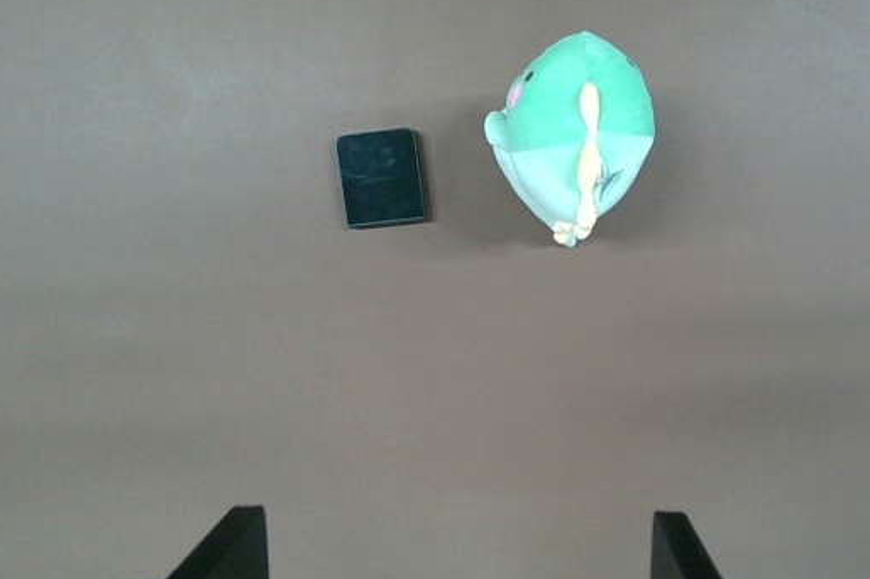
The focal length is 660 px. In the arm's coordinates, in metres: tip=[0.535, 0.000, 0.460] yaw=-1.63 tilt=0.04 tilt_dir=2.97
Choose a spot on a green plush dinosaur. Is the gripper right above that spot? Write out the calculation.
Green plush dinosaur: at (569, 134)
Spot straight below the gripper: (494, 277)
Gap right in the picture ≈ 0.053 m
Gap up in the picture ≈ 0.117 m
Picture right, in the arm's axes = (cos(yaw), sin(yaw)) = (cos(-1.63), sin(-1.63)) = (-0.059, -0.998)
Picture up, in the arm's axes = (-sin(yaw), cos(yaw)) = (0.998, -0.059)
Move = gap right * picture right + gap up * picture up = 0.053 * (-0.059, -0.998) + 0.117 * (0.998, -0.059) = (0.114, -0.060) m
Target = tip + move = (0.535, 0.000) + (0.114, -0.060) = (0.649, -0.060) m
Distance to move = sqrt(0.114^2 + (-0.060)^2) = 0.129 m
Lined up (within 0.02 m)? 0.129 >= 0.02, so no
